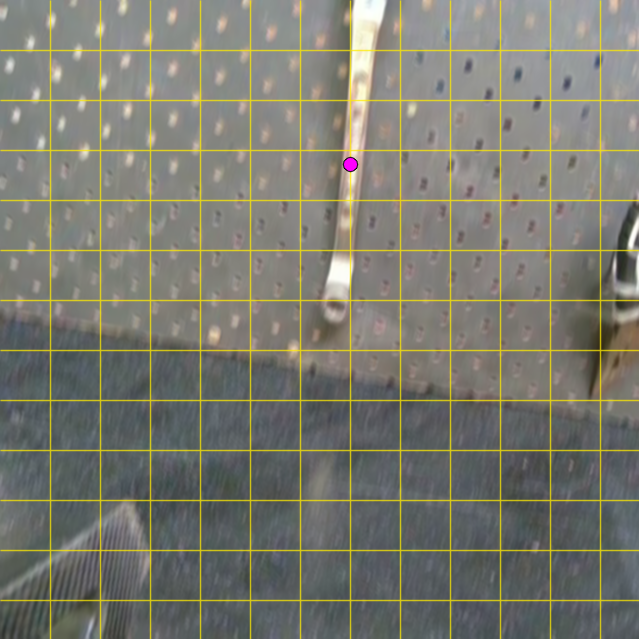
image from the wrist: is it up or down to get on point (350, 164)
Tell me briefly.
Per the wrist feed, pointing the jaws at point (350, 164) needs a move up.
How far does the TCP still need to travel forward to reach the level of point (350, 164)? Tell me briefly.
The axial distance from the jaws to point (350, 164) is 24.3 centimeters.
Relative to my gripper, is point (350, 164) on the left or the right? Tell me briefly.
Aligning the TCP with point (350, 164) requires a shift to the left.
